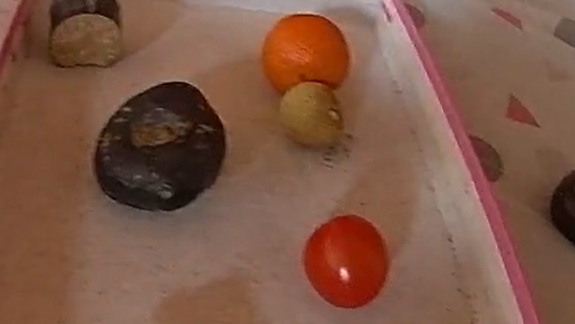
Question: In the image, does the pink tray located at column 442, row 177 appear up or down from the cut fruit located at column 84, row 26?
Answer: down

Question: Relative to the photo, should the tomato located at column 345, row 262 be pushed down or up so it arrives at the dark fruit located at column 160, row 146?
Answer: up

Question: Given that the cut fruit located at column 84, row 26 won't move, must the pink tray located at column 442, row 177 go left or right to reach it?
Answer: left

